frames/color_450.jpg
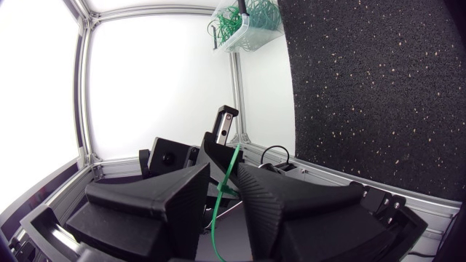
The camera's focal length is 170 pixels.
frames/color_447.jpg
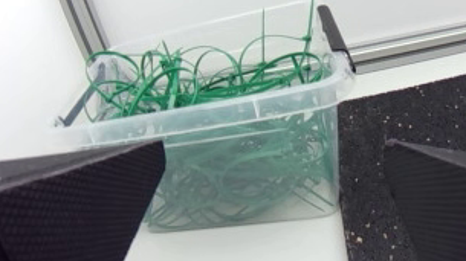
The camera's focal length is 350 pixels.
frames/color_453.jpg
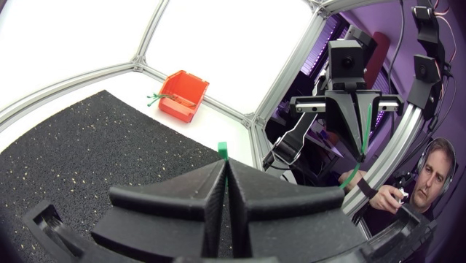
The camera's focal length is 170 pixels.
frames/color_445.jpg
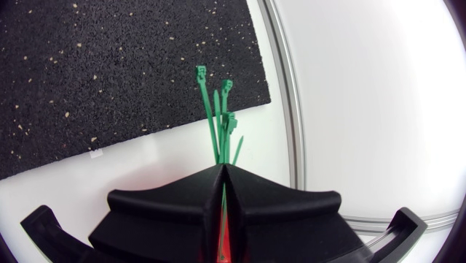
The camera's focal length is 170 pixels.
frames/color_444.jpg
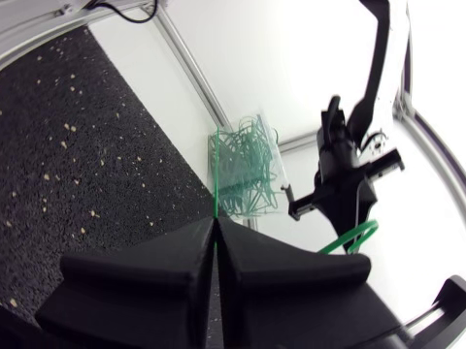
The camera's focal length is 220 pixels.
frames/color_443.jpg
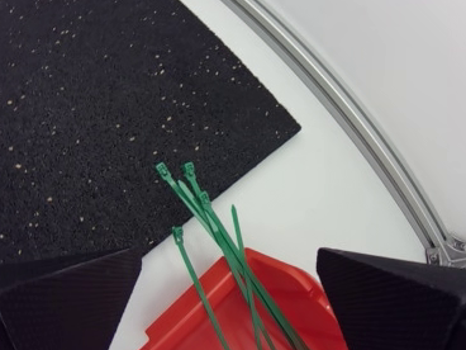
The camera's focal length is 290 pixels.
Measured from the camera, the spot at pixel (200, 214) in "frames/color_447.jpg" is 36.4 centimeters away.
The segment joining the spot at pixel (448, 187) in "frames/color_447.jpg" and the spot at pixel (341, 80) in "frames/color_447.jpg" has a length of 16.1 centimeters.
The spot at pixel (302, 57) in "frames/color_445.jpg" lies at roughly 37.3 centimeters from the camera.
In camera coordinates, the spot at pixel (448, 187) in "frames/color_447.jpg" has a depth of 7.6 centimeters.
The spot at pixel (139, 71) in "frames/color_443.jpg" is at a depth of 34.5 centimeters.
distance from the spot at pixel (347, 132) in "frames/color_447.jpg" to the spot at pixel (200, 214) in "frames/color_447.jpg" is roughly 20.5 centimeters
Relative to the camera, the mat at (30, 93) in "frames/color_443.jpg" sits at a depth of 28.8 centimeters.
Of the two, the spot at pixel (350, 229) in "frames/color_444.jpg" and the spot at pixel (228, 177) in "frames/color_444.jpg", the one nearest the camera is the spot at pixel (350, 229) in "frames/color_444.jpg".
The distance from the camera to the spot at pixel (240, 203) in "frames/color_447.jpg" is 34.2 centimeters.
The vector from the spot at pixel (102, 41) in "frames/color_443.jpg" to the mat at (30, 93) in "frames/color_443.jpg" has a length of 12.3 centimeters.
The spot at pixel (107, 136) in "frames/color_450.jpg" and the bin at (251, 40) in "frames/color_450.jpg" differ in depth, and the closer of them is the bin at (251, 40) in "frames/color_450.jpg".
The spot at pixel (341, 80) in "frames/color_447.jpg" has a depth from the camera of 22.7 centimeters.
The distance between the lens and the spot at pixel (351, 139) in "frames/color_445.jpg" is 32.3 centimeters.
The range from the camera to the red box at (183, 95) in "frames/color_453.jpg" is 73.2 centimeters.
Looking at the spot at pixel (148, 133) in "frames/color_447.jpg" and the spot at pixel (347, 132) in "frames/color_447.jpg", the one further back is the spot at pixel (347, 132) in "frames/color_447.jpg".
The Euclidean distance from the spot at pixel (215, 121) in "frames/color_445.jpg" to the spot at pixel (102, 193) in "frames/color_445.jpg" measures 17.3 centimeters.
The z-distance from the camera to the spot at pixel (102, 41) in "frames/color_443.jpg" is 34.2 centimeters.
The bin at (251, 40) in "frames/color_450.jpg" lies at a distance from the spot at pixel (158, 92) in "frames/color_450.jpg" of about 44.5 centimeters.
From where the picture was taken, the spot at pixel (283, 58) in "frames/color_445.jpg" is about 37.0 centimeters away.
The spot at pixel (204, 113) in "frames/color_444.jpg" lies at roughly 67.4 centimeters from the camera.
